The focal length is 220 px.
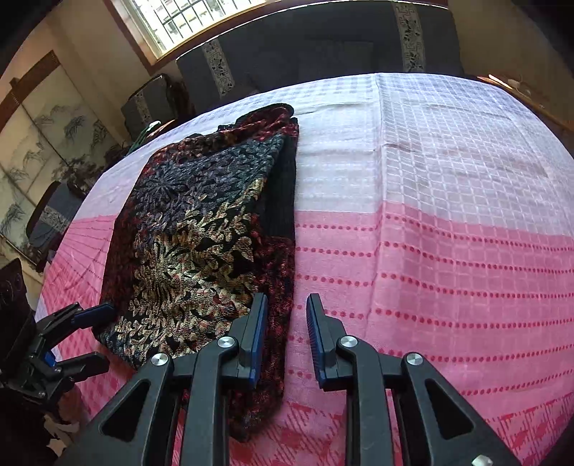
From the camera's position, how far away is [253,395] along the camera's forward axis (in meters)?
0.099

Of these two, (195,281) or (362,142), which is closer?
(195,281)

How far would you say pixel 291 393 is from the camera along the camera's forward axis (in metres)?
0.105

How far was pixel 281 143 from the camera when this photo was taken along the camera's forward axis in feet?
0.658

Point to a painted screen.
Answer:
[47,143]

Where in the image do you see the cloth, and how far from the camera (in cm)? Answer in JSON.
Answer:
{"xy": [448, 251], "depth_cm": 11.6}

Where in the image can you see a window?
(187, 21)

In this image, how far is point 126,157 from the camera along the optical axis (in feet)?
1.788

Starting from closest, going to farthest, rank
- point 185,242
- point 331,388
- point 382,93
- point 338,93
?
point 331,388 < point 185,242 < point 382,93 < point 338,93

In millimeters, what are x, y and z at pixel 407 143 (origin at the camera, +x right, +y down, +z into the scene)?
(119, -98, 176)

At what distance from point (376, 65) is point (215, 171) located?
1.012 metres

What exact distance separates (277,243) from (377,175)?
0.331ft

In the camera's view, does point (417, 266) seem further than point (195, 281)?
No

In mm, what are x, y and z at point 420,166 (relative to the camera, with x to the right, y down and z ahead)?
(118, -68, 158)

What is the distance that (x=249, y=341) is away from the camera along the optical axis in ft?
0.257

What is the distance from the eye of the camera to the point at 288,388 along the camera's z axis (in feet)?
0.351

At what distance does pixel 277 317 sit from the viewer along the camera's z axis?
0.411 feet

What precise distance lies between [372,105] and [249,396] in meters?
0.326

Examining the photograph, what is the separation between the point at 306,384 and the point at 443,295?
0.309 feet

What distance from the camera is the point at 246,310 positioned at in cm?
12.8
